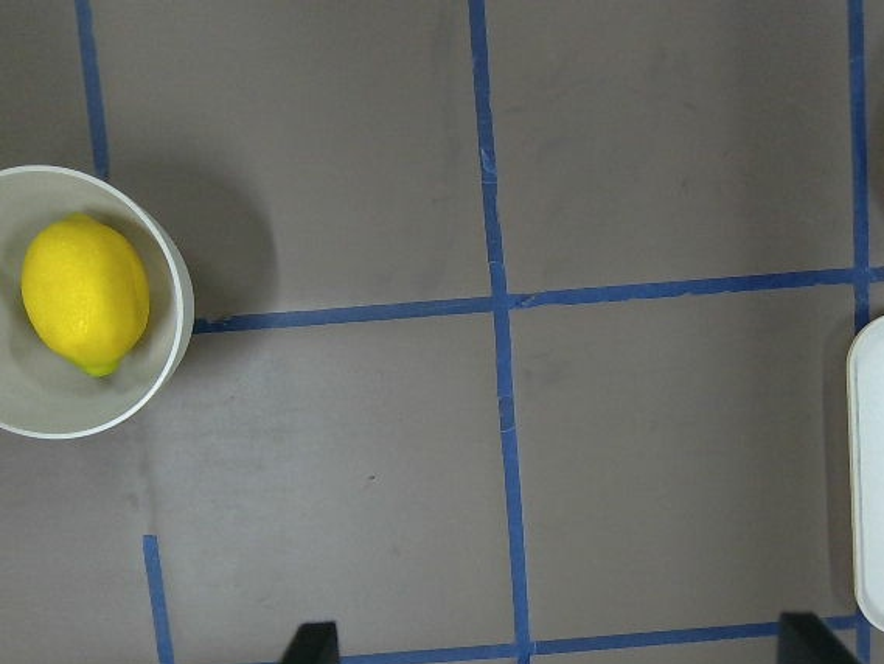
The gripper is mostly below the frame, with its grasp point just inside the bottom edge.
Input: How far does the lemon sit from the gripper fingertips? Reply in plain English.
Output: 374 millimeters, roughly.
